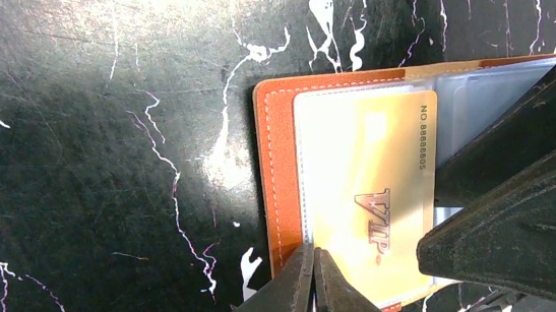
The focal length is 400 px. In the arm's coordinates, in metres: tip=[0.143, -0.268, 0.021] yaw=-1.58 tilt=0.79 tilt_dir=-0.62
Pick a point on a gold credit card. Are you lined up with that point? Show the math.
Gold credit card: at (370, 196)
Where the gripper would land, going straight down: (304, 251)
Offset right in the picture ≈ 0.023 m
Offset up in the picture ≈ 0.022 m
Picture right, in the arm's axes = (cos(yaw), sin(yaw)) = (cos(-1.58), sin(-1.58)) = (-0.009, -1.000)
Picture up, in the arm's axes = (-sin(yaw), cos(yaw)) = (1.000, -0.009)
Move = offset right * picture right + offset up * picture up = 0.023 * (-0.009, -1.000) + 0.022 * (1.000, -0.009) = (0.022, -0.023) m
New position = tip + move = (0.143, -0.268) + (0.022, -0.023) = (0.165, -0.291) m
Distance to move = sqrt(0.022^2 + (-0.023)^2) = 0.032 m
Lined up (within 0.02 m)? 0.032 >= 0.02, so no
